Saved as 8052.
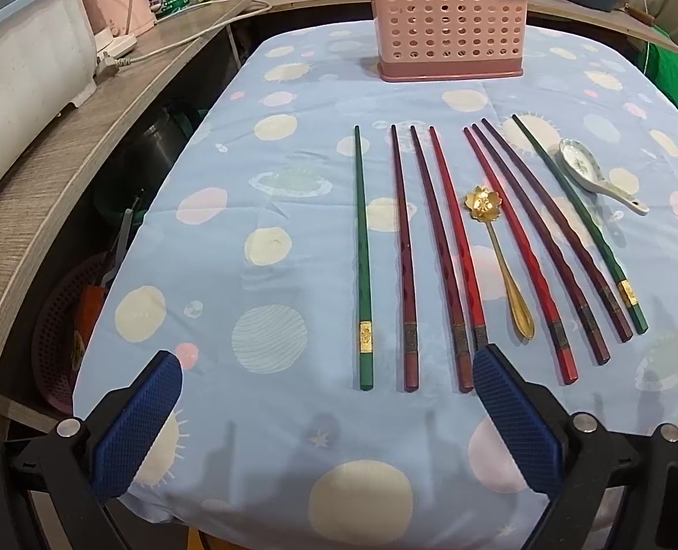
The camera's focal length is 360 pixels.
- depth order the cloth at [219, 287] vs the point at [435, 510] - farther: the cloth at [219, 287]
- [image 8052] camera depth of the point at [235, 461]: 6.8 inches
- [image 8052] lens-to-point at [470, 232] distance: 9.4 inches
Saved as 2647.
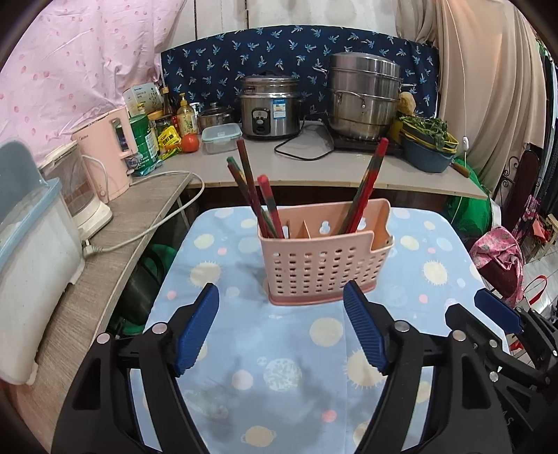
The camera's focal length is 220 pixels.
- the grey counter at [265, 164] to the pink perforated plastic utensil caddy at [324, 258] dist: 17.9 inches
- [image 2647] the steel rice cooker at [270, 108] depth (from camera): 27.7 inches
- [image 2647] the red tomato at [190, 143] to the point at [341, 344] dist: 31.9 inches
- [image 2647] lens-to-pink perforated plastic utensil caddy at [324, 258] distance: 10.3 inches
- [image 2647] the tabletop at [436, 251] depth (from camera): 15.2 inches
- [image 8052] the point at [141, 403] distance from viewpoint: 3.2 inches
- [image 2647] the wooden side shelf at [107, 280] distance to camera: 11.1 inches
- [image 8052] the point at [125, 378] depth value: 8.1 inches
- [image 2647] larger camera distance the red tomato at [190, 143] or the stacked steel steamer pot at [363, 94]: the red tomato
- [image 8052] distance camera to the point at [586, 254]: 8.2 inches
